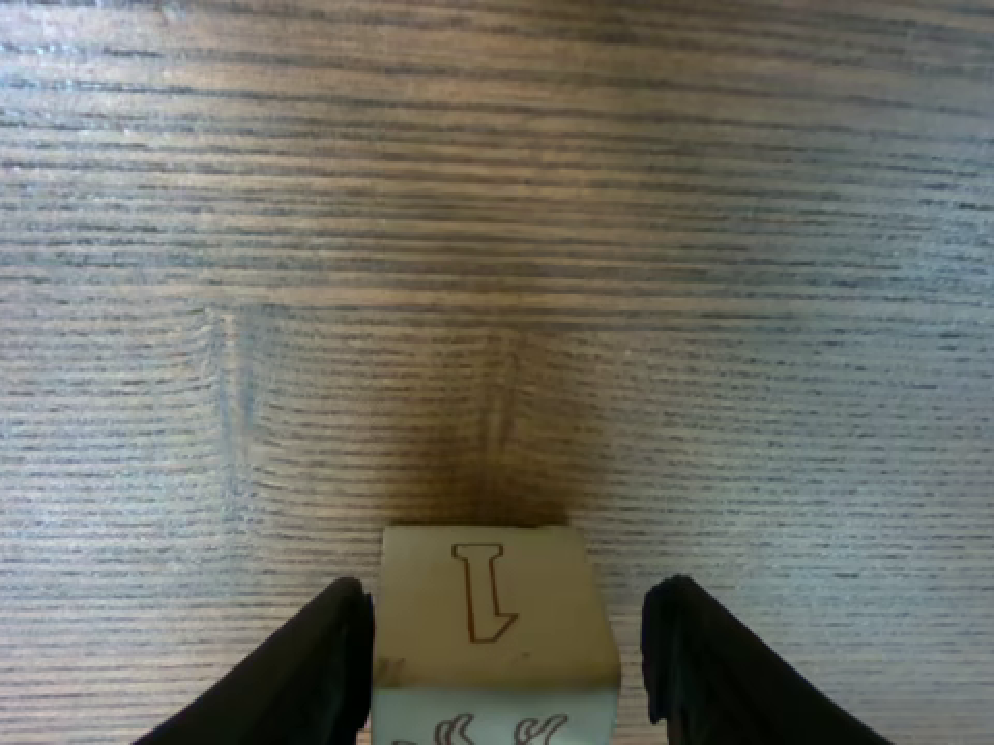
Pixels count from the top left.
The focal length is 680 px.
<question>What distance is the pale numbered cube from the camera at?
(A) 12.9 cm
(B) 8.3 cm</question>
<answer>B</answer>
<question>Looking at the image, how far left or right of the fingertips is the pale numbered cube?</question>
<answer>left 0.2 cm</answer>
